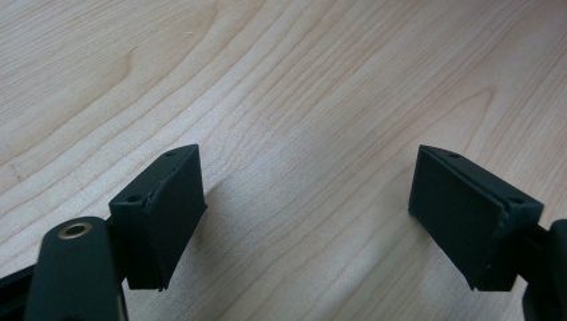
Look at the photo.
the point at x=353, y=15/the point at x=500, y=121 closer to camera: The point at x=500, y=121
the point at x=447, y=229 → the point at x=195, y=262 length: 3 inches
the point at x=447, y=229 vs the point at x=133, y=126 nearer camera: The point at x=447, y=229
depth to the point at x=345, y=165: 4 inches
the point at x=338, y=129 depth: 5 inches
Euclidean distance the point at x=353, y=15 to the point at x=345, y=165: 3 inches
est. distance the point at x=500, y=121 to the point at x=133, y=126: 6 inches
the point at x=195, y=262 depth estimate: 4 inches
